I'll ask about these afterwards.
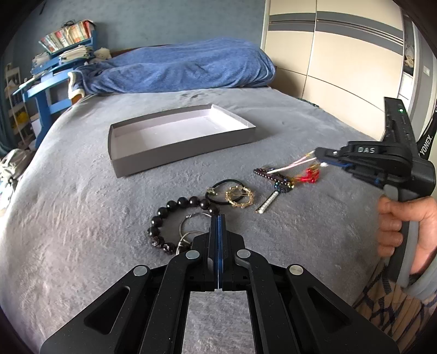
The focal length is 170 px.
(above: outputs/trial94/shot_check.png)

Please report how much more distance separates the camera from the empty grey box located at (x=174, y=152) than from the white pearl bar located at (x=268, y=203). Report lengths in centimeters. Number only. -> 4.9
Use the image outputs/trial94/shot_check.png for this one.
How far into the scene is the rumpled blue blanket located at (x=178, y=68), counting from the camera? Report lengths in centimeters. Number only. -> 84.0
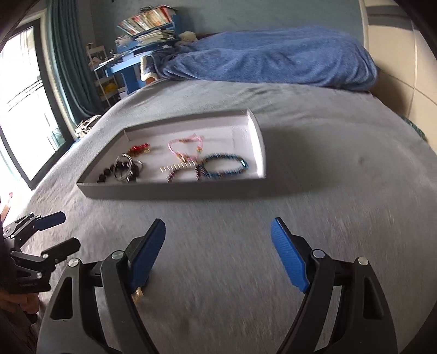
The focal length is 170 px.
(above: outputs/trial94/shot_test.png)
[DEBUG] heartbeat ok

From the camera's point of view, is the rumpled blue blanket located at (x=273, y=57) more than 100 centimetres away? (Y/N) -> N.
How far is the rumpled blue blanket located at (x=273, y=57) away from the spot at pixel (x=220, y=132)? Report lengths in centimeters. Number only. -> 69.6
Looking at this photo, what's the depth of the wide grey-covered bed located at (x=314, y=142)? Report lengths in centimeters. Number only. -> 26.7
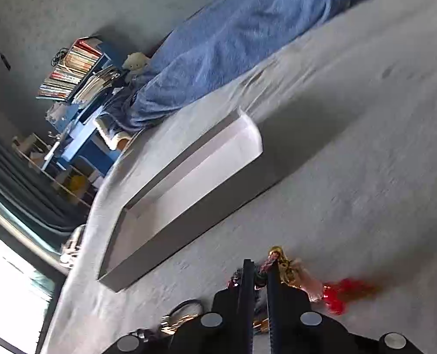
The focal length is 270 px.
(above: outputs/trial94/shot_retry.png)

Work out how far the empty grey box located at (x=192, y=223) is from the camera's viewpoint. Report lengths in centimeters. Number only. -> 29.1
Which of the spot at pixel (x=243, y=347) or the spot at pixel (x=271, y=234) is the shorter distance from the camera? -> spot at pixel (x=243, y=347)
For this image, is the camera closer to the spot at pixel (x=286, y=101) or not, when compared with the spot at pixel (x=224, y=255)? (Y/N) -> N.
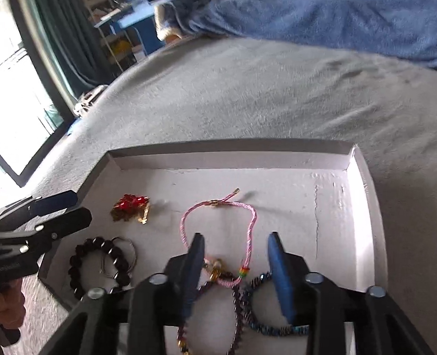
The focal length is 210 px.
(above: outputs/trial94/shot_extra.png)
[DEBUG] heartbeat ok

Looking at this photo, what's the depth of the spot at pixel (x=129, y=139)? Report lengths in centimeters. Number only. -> 33.3
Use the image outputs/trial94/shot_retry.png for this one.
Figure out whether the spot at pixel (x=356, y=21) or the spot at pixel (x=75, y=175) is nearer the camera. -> spot at pixel (x=356, y=21)
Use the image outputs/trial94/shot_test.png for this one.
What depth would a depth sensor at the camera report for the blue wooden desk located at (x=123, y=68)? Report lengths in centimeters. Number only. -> 117.8
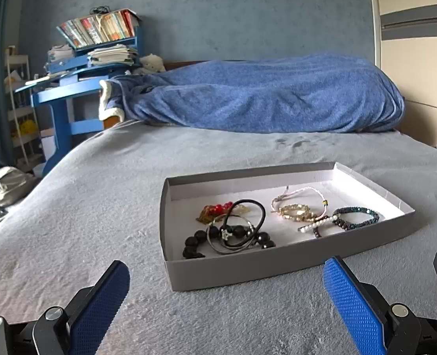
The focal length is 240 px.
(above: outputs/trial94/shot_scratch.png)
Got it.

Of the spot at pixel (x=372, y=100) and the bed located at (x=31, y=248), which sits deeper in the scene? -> spot at pixel (x=372, y=100)
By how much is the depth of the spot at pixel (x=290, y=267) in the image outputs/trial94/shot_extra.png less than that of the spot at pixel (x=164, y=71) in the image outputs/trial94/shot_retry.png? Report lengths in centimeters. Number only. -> 101.0
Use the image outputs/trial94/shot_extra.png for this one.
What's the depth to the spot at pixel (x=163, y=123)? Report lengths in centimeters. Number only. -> 33.7
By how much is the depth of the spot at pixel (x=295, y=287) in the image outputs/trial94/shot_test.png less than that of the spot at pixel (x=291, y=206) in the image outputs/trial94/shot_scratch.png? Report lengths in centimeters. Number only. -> 19.7
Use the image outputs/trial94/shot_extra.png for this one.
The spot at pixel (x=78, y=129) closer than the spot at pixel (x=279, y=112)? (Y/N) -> N.
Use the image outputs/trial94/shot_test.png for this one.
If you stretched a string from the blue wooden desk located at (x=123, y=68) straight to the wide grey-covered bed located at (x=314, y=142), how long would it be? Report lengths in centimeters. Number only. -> 173.0
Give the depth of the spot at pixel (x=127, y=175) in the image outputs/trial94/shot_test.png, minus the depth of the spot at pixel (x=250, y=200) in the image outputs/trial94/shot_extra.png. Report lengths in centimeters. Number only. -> 6.9
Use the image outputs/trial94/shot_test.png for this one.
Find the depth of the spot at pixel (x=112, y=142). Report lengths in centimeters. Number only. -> 31.0
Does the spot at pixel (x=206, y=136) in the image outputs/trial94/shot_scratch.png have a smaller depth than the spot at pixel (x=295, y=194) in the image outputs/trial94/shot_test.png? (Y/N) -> N.
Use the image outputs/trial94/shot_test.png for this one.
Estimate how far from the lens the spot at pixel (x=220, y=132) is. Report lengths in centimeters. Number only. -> 31.3
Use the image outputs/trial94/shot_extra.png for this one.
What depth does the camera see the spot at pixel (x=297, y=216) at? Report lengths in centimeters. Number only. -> 16.4
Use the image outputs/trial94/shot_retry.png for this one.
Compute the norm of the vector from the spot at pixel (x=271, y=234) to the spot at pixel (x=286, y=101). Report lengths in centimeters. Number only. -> 27.3
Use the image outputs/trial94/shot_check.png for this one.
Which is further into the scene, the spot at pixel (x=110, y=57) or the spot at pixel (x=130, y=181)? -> spot at pixel (x=110, y=57)
